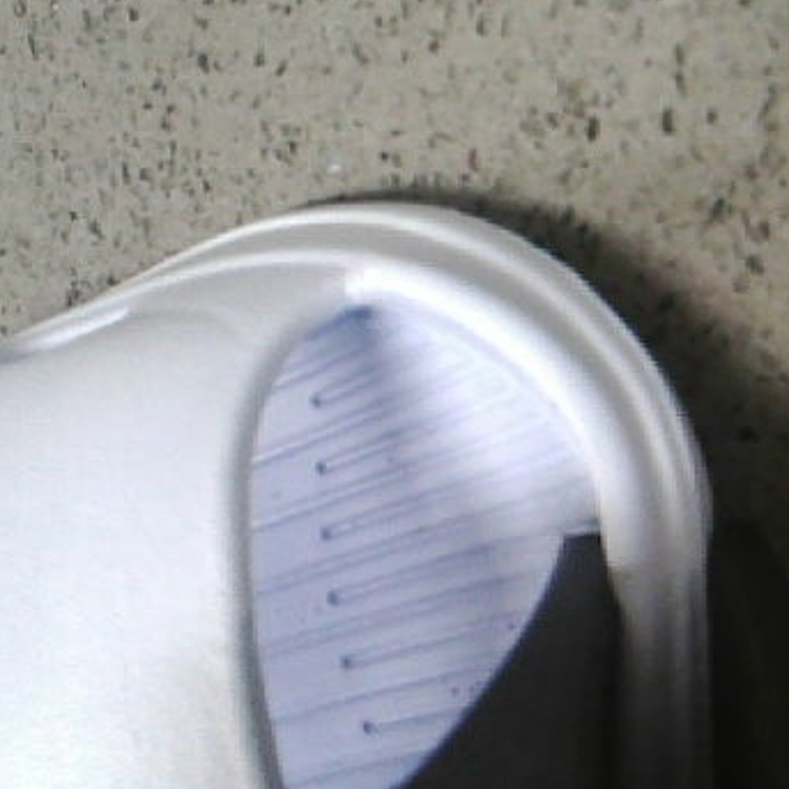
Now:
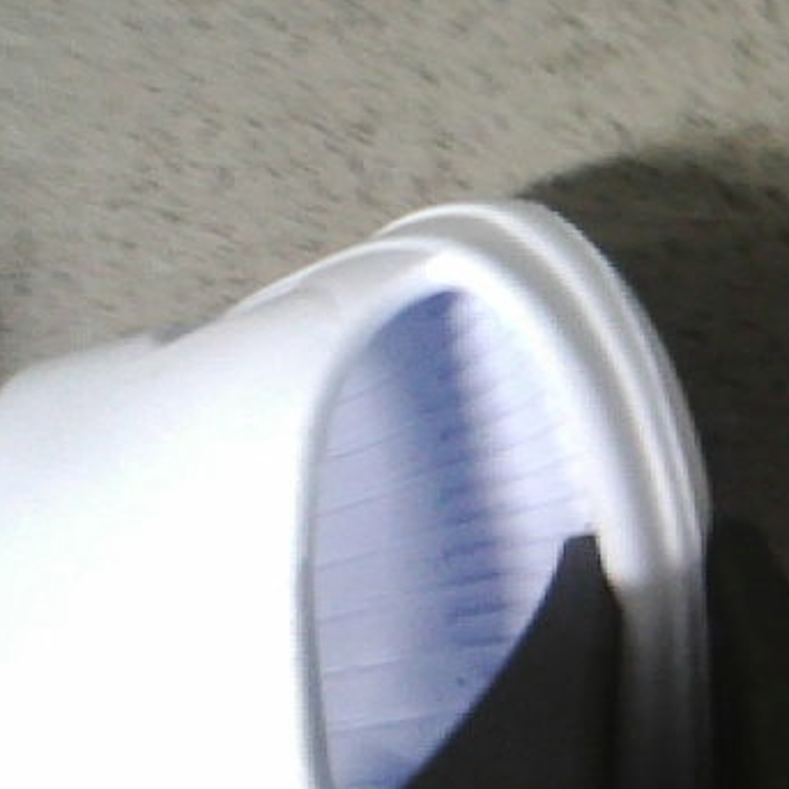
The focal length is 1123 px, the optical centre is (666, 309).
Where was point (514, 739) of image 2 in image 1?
on the gripper
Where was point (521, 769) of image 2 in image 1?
on the gripper
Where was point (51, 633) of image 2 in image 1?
out of view
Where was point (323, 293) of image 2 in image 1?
moved
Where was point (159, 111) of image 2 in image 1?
out of view
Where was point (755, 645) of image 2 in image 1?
on the gripper
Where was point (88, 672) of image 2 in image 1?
out of view
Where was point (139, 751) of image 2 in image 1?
out of view
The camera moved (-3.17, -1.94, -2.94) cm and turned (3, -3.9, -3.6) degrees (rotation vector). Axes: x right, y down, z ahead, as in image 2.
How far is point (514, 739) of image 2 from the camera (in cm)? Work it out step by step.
Same point in image 1: it moves with the camera, so can't triangulate
Estimated depth ≈ 7.7 cm
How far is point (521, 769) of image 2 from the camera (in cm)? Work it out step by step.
Same point in image 1: it moves with the camera, so can't triangulate
Estimated depth ≈ 7.3 cm
